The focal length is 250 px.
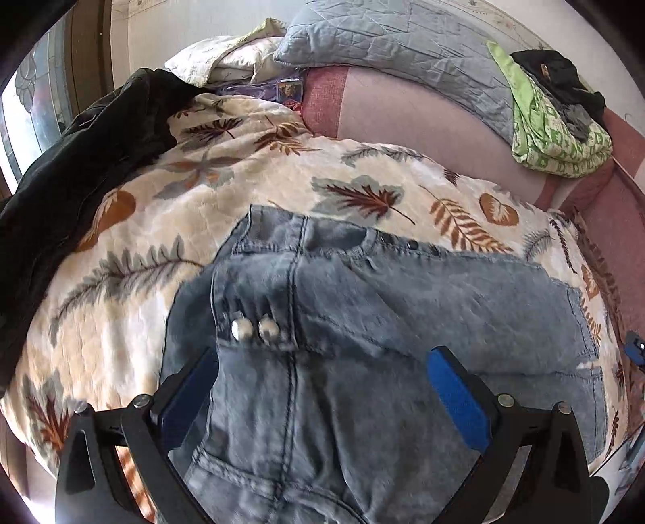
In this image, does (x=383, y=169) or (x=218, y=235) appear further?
(x=383, y=169)

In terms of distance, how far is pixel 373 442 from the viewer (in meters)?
0.147

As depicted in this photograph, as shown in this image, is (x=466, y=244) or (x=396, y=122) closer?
(x=466, y=244)

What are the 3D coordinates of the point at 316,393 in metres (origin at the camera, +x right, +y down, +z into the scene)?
(-0.004, 0.085, 0.167)

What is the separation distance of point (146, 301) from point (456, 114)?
0.682 meters

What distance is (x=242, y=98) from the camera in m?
0.442

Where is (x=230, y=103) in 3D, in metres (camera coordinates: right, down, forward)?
(-0.208, -0.399, 0.436)

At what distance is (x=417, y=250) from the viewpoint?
0.912 ft

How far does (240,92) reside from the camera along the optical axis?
44.7 centimetres

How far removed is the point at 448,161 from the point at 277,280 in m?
0.558

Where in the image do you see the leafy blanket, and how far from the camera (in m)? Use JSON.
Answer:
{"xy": [161, 225], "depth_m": 0.245}

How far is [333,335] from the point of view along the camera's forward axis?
188 millimetres

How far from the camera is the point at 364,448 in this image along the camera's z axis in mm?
143

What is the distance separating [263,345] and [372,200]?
0.879 ft

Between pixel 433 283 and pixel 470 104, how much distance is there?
50.4cm

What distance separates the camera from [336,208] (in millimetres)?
323

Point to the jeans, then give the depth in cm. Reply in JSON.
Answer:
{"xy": [402, 322], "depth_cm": 18.0}

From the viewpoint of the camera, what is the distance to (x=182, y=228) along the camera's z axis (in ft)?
0.789

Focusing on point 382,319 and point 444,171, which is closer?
point 382,319
